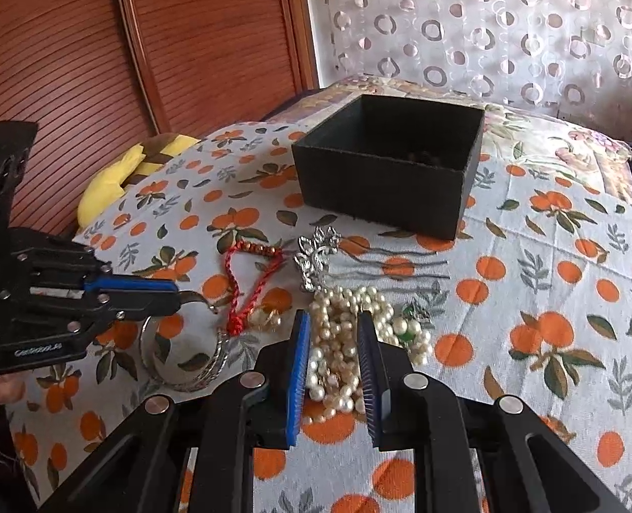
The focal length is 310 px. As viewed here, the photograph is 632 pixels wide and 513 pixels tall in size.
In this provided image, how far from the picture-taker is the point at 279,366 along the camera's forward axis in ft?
0.28

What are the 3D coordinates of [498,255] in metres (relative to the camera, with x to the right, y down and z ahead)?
(0.124, 0.001, 0.187)

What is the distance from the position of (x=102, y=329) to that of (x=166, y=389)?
0.06 meters

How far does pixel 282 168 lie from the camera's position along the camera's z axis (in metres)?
0.31

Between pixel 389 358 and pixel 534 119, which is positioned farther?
pixel 534 119

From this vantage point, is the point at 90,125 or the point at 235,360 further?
the point at 90,125

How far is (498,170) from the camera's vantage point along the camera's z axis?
25.3 cm

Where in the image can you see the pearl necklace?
(340, 326)

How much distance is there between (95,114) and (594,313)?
1.02m

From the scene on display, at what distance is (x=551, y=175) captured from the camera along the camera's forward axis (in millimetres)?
235

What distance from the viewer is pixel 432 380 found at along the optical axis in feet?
0.26

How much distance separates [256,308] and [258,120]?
3.677 feet

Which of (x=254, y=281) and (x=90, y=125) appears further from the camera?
(x=90, y=125)

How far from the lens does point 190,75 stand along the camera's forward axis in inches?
32.04

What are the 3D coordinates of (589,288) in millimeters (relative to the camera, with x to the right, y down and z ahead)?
(183, 24, 150)

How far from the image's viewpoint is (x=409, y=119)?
0.27 m

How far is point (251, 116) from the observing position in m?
1.10
